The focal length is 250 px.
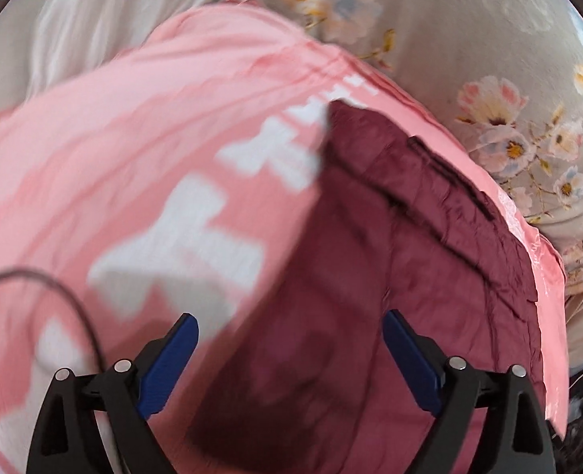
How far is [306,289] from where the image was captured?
0.140 m

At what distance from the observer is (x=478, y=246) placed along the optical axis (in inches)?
10.81

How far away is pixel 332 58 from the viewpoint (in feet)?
1.658

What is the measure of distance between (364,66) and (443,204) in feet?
1.539

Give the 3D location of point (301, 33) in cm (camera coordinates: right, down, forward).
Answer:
(2.8, -52.0, 47.3)

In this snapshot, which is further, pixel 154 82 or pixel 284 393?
pixel 154 82

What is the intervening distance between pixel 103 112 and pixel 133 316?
0.224 meters

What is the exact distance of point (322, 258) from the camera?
159mm

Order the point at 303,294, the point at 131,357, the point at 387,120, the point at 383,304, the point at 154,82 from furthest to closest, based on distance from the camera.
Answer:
the point at 387,120 > the point at 154,82 > the point at 383,304 > the point at 303,294 > the point at 131,357

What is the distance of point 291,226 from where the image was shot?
18.9 cm

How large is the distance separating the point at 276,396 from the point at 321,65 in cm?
58.2

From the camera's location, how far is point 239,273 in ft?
0.492

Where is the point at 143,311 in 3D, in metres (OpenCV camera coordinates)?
(-0.079, 0.040, 0.111)

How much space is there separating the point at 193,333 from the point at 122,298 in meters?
0.053

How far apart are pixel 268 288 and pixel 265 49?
43.6cm

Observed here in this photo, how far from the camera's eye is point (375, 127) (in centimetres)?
33.4

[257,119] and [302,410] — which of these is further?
[257,119]

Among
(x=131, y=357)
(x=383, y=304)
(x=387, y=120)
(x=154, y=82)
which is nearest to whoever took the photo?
(x=131, y=357)

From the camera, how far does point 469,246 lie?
0.261 meters

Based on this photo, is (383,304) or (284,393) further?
(383,304)

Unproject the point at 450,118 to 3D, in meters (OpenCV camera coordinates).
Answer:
(0.445, -0.334, 0.527)

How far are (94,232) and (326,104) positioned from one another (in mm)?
383

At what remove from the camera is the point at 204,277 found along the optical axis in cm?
13.9
